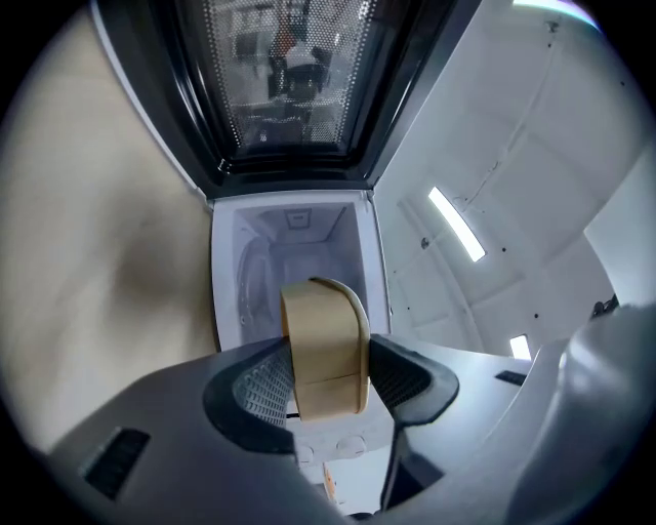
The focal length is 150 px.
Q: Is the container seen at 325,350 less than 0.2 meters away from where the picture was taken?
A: yes
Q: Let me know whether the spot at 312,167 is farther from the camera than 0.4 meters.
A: no
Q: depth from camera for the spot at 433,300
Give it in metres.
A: 2.89 meters
